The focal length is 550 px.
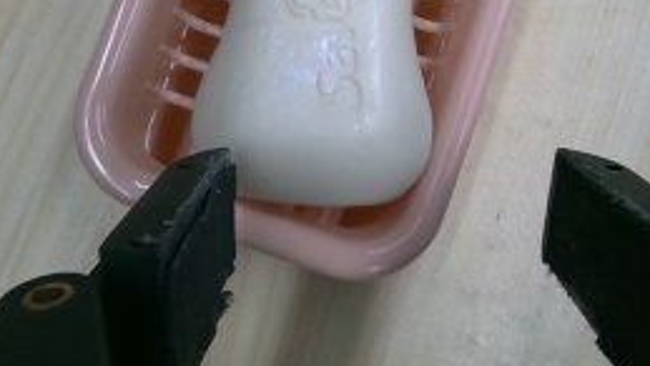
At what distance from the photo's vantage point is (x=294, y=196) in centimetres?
11.4

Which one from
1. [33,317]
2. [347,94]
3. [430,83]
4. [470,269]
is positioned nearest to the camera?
[33,317]

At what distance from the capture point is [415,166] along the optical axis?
0.11 metres

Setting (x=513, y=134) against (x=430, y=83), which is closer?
(x=430, y=83)

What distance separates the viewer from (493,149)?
0.15 metres

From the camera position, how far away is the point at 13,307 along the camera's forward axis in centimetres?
6.5

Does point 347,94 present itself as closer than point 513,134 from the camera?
Yes

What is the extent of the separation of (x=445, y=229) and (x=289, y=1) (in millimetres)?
78

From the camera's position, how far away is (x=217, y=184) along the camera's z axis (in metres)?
0.09

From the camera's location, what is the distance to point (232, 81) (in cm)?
10.9

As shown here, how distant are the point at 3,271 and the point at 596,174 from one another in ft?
0.48

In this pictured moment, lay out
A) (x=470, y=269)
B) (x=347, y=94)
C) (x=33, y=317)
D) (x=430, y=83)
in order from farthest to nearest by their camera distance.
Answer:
(x=470, y=269), (x=430, y=83), (x=347, y=94), (x=33, y=317)

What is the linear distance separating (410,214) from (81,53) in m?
0.10

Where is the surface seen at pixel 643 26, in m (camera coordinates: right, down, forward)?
(0.095, -0.047, 0.156)

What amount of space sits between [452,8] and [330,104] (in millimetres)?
49

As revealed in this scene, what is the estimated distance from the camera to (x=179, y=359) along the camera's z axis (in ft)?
0.24

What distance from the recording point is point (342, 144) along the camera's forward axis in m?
0.11

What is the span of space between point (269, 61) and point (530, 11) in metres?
0.09

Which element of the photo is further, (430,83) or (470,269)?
(470,269)

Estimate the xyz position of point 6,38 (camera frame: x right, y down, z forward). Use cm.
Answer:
(-8.8, -4.0, 15.1)

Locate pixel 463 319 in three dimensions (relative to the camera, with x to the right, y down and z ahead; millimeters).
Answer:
(39, 38, 152)

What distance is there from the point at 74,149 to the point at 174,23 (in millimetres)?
47

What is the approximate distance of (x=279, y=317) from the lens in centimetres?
15.1
